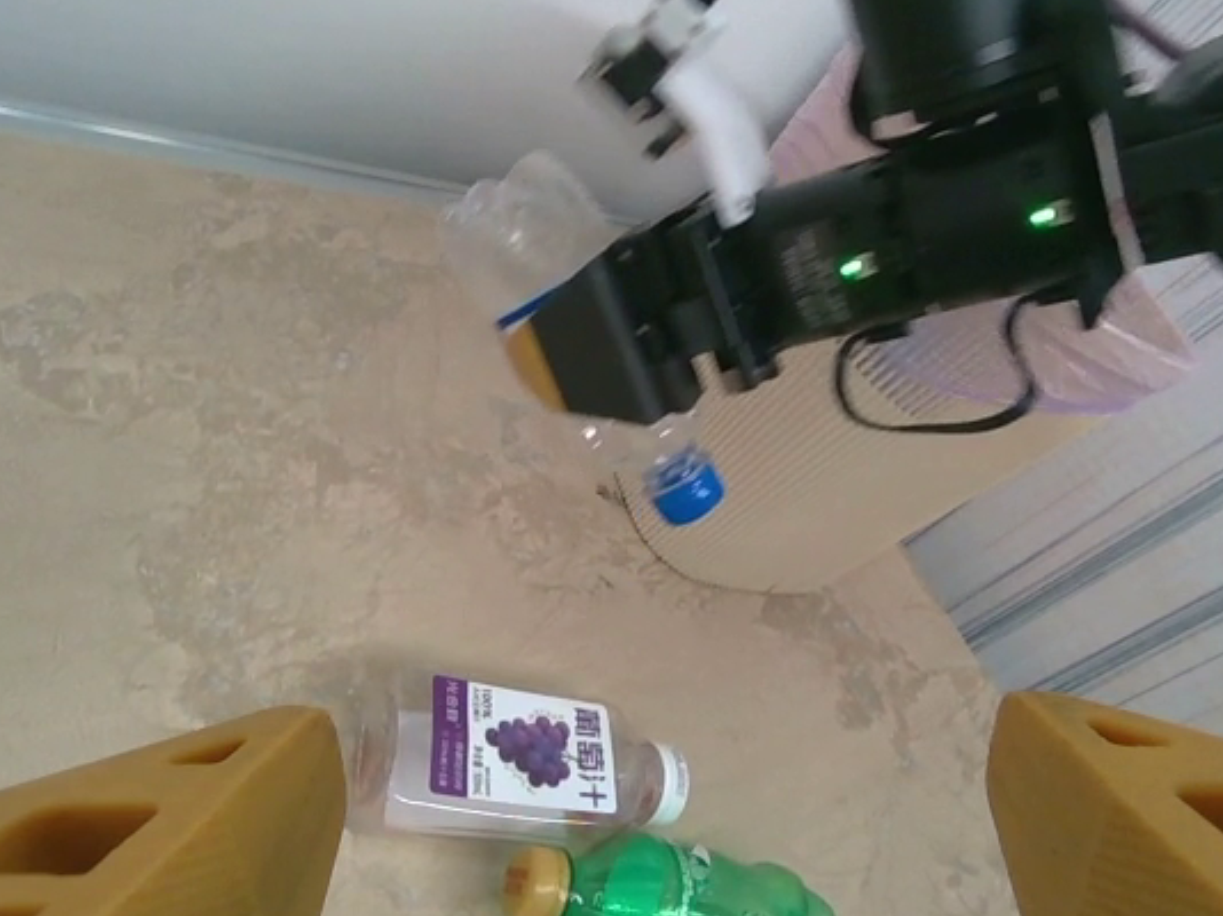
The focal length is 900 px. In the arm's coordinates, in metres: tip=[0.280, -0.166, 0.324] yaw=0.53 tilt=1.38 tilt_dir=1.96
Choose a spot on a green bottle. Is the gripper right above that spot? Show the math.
Green bottle: at (683, 901)
Where the gripper would land: below the image
Offset right in the image ≈ 0.195 m
Offset up in the image ≈ 0.109 m
Image right, in the arm's axes = (cos(yaw), sin(yaw)) = (cos(0.53), sin(0.53)) = (0.863, 0.506)
Image up, in the arm's axes = (-sin(yaw), cos(yaw)) = (-0.506, 0.863)
Move = offset right × image right + offset up × image up = 0.195 × (0.863, 0.506) + 0.109 × (-0.506, 0.863) = (0.113, 0.193) m
Target = tip + move = (0.280, -0.166) + (0.113, 0.193) = (0.393, 0.027) m
Distance to move = √(0.113² + 0.193²) = 0.224 m
Lined up (within 0.02 m)? 0.224 ≥ 0.02, so no
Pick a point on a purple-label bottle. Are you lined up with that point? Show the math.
Purple-label bottle: at (511, 747)
Where the gripper would land: below the image
Offset right in the image ≈ 0.113 m
Offset up in the image ≈ 0.159 m
Image right, in the arm's axes = (cos(yaw), sin(yaw)) = (cos(0.53), sin(0.53)) = (0.863, 0.506)
Image up, in the arm's axes = (-sin(yaw), cos(yaw)) = (-0.506, 0.863)
Move = offset right × image right + offset up × image up = 0.113 × (0.863, 0.506) + 0.159 × (-0.506, 0.863) = (0.017, 0.194) m
Target = tip + move = (0.280, -0.166) + (0.017, 0.194) = (0.297, 0.028) m
Distance to move = √(0.017² + 0.194²) = 0.195 m
Lined up (within 0.02 m)? 0.195 ≥ 0.02, so no
